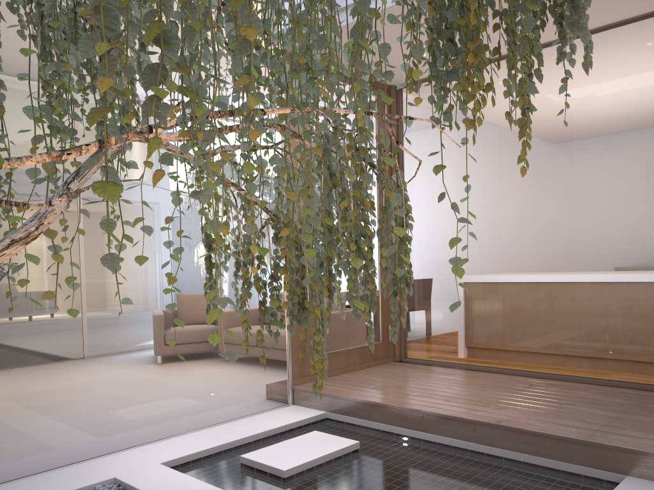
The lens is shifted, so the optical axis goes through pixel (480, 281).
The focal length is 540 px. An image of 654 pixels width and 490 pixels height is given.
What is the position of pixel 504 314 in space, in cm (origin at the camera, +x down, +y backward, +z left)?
(26, -422, -21)

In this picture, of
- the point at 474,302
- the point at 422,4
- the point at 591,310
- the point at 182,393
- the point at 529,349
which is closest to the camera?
the point at 422,4

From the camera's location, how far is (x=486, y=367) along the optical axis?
4.34m

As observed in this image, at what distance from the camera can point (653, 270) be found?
3.53m

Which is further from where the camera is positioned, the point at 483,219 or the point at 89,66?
the point at 483,219

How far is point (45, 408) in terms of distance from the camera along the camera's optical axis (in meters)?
2.77

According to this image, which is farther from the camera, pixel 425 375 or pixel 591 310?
pixel 425 375

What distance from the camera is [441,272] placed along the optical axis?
4571 millimetres

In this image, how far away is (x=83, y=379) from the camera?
2905mm

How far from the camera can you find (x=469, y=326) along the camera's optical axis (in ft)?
14.5

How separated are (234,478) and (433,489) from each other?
106cm

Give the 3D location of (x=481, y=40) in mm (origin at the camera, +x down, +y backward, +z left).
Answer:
(-533, -1187, 2)

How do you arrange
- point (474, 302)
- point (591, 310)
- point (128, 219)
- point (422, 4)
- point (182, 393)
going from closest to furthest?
1. point (422, 4)
2. point (128, 219)
3. point (182, 393)
4. point (591, 310)
5. point (474, 302)

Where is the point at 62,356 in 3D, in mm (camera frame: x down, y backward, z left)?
(395, -2826, 2182)

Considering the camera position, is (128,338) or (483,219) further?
(483,219)

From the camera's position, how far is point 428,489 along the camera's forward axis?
2.55m

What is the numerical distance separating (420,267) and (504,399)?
5.56 feet

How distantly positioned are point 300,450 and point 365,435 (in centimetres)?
48

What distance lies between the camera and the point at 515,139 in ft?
13.5

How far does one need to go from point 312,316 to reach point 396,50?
3.01 metres

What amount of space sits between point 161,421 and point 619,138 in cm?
338

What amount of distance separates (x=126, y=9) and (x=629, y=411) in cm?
300

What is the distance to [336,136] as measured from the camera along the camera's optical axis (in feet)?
3.94
